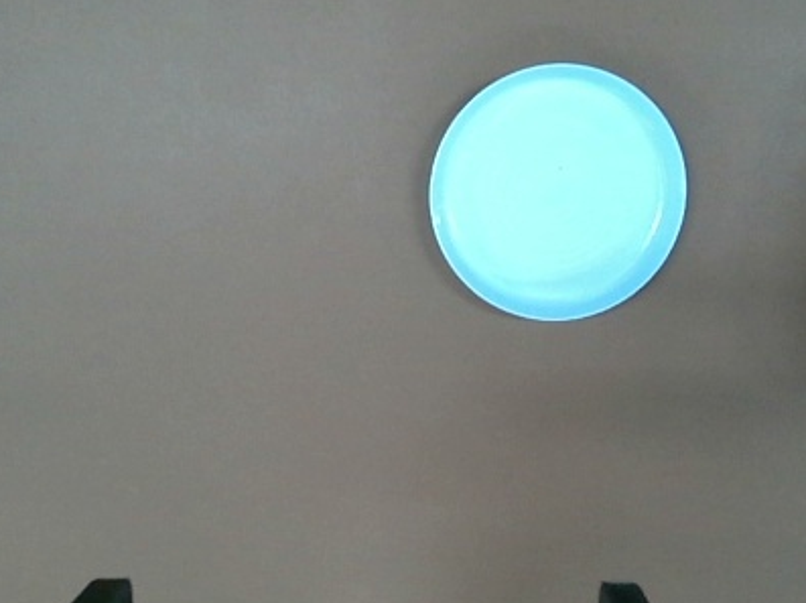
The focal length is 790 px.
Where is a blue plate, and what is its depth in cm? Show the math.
Pixel: (559, 179)
Opposite edges: (558, 63), (558, 319)
Size in the image = 319 - 63 = 256 px
Actual size ≈ 18.6 cm
Distance from the camera = focal length · actual size / size in the image = 790 · 18.6 / 256 = 57.4 cm
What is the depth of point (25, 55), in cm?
59.8
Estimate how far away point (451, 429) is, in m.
0.633
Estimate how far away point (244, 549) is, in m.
0.666
